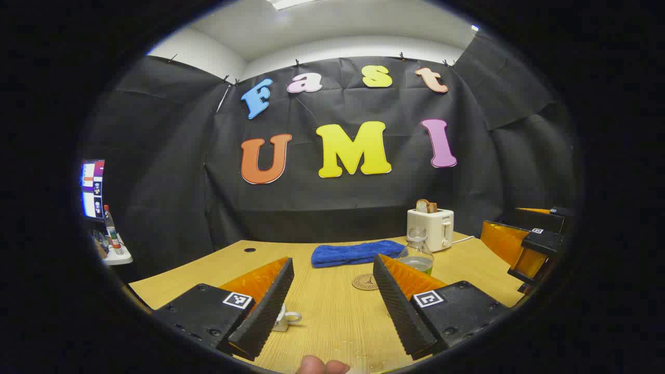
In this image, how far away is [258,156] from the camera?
0.80 m

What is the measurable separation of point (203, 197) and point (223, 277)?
2.163 feet

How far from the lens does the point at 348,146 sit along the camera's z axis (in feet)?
2.47

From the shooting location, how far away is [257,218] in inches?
29.98

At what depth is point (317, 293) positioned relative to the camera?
32.2 centimetres

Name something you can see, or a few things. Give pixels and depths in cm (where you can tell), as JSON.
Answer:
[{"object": "white toaster", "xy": [430, 227], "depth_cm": 44.8}, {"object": "bottle", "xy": [416, 253]}, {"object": "loop handle", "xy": [287, 317]}, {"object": "blue towel", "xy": [356, 253], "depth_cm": 50.1}, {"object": "round coaster", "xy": [366, 281], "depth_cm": 36.0}, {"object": "tabletop", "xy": [333, 312], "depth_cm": 24.3}]

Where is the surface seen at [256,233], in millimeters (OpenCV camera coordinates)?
(-389, 249, 761)

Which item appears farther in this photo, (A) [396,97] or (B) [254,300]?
(A) [396,97]

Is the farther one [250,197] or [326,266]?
[250,197]

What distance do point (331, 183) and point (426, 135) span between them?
0.55 m

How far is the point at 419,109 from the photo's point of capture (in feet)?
2.30

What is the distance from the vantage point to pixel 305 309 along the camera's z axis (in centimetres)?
25.3

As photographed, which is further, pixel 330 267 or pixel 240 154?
pixel 240 154

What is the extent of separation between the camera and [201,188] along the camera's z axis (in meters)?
0.76

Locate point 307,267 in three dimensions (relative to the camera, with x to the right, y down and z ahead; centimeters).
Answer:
(-8.3, 28.2, 47.8)

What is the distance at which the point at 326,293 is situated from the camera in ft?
1.06

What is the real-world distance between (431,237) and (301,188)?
1.919 ft

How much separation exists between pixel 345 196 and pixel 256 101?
2.910 feet
